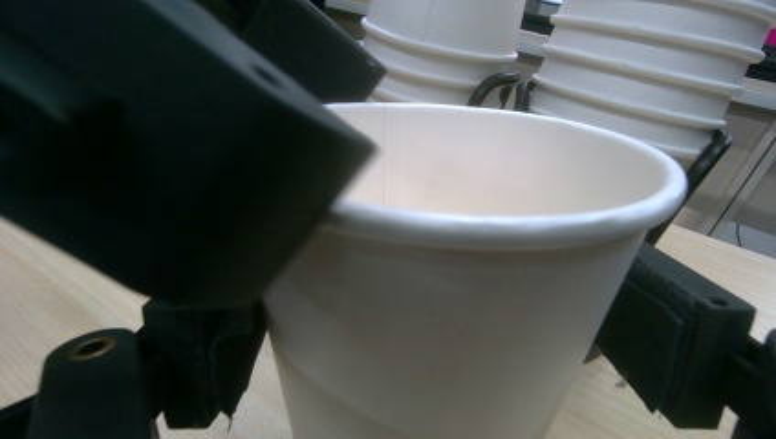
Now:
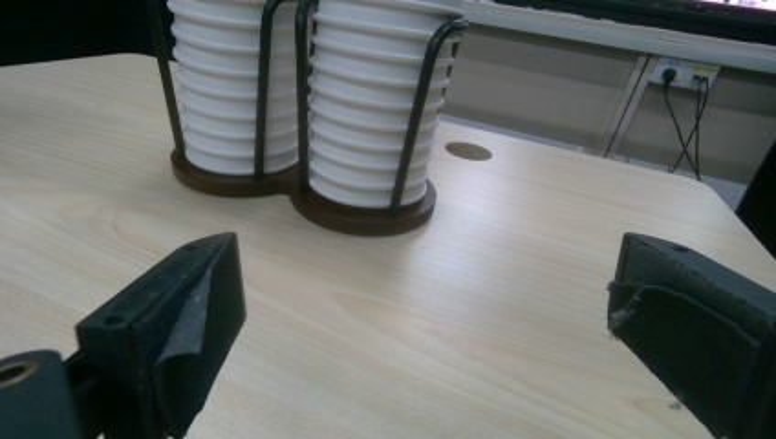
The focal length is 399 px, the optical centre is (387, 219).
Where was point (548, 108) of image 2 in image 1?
hidden
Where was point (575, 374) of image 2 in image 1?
out of view
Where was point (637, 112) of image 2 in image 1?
[765, 177]
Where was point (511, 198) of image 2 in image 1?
hidden
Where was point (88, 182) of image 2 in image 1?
hidden
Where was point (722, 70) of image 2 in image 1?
out of view
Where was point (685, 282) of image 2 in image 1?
on the gripper
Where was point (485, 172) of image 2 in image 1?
hidden
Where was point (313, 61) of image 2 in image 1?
hidden
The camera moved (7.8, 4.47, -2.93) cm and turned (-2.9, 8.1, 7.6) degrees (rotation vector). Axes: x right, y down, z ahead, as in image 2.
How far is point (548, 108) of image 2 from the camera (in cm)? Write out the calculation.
Same point in image 1: hidden, so can't triangulate
Depth ≈ 151.5 cm
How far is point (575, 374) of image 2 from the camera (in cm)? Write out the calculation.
Same point in image 1: out of view, so can't triangulate
Depth ≈ 18.2 cm
